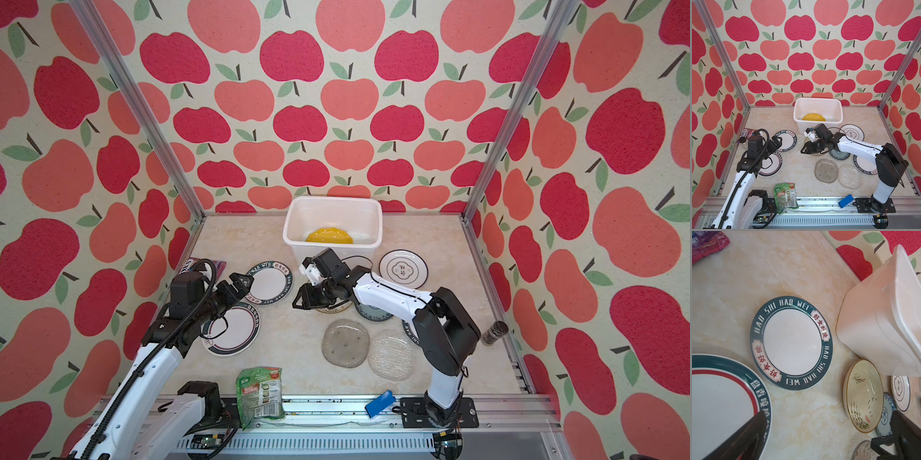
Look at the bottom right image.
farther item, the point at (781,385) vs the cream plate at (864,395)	cream plate at (864,395)
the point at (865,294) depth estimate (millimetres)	300
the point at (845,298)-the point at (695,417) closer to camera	point at (695,417)
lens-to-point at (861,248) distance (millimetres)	423
